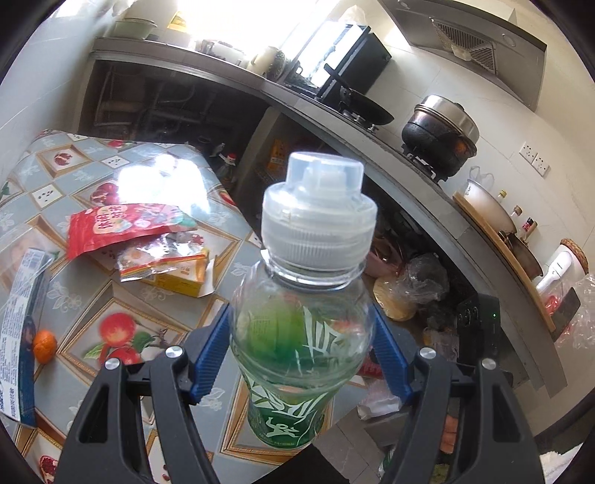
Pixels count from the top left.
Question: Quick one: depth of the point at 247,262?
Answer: 39 cm.

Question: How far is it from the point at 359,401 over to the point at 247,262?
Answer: Roughly 29 cm.

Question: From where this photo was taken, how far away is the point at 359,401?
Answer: Close to 28 cm.

